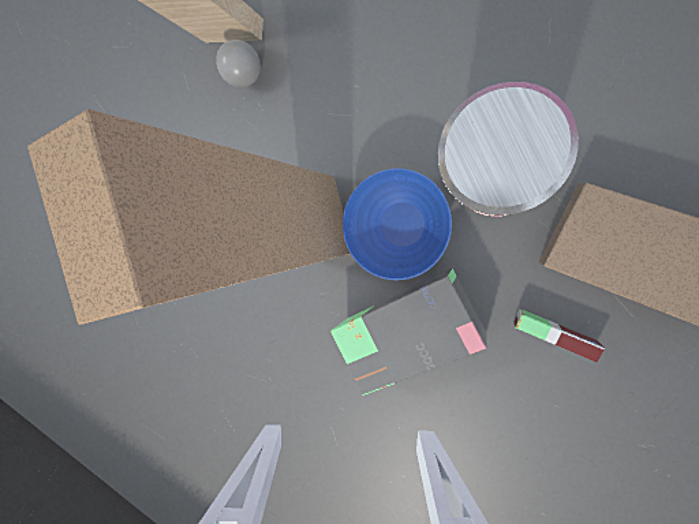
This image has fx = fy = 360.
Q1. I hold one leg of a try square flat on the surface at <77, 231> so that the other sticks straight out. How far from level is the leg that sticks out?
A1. 90 degrees

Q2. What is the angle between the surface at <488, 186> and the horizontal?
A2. 0 degrees

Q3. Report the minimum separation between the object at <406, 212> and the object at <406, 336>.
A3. 0.9 cm

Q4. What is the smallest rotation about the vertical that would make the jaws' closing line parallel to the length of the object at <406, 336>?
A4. 31 degrees

